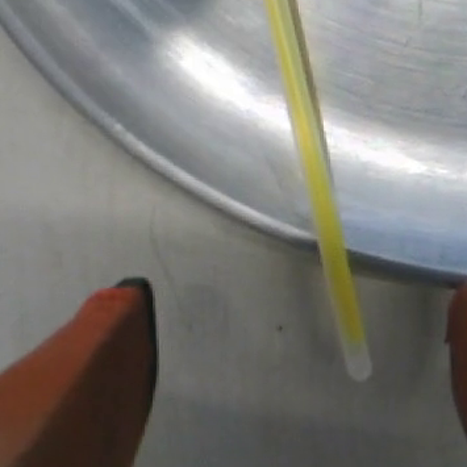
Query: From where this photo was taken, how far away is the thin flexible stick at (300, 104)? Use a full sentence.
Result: The depth at the thin flexible stick at (300, 104) is 13.6 cm.
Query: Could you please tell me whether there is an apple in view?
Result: No, there is no apple in view.
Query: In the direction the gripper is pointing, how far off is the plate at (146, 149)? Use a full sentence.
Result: The forward offset of the plate at (146, 149) from the gripper's fingertips along the gripper's axis is 2.7 cm.
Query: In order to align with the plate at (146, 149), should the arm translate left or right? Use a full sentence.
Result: In the photo, the plate at (146, 149) is found to the left of the gripper.
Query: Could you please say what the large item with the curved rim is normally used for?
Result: It is normally used for holding or serving food or other items.
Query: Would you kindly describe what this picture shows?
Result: A thin yellow stick with a pale tip lies across the rim of a shiny silver metal plate or tray on a light surface, with orange-red gripper fingers at the edges.
